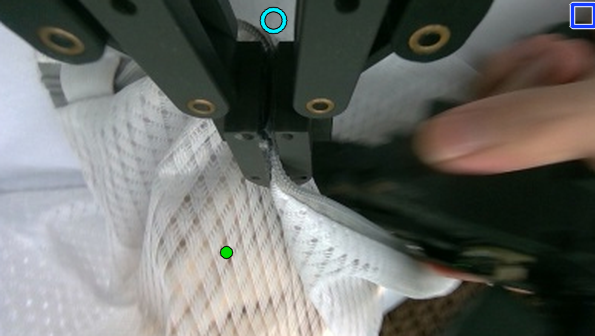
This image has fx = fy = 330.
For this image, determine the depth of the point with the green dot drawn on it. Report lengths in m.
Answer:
0.141 metres
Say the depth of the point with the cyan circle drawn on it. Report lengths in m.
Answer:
0.133 metres
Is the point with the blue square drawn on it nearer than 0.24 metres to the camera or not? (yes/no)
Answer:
Yes
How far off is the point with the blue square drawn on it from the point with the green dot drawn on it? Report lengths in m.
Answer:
0.205 metres
